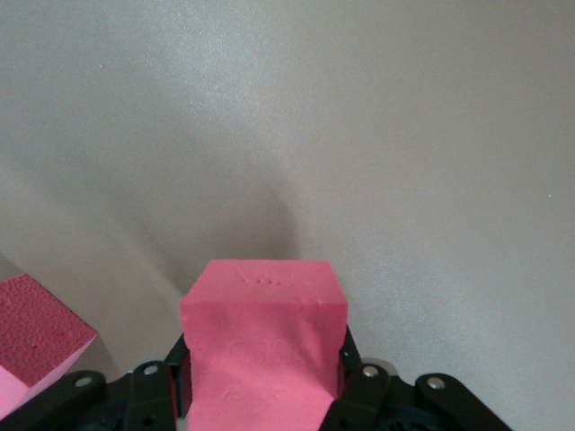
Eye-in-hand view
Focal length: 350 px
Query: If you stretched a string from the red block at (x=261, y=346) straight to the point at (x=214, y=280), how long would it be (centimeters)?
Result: 3
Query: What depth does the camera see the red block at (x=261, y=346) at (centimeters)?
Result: 13
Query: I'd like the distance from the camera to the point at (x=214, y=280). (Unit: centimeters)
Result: 14
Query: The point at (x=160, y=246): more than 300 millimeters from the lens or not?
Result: No
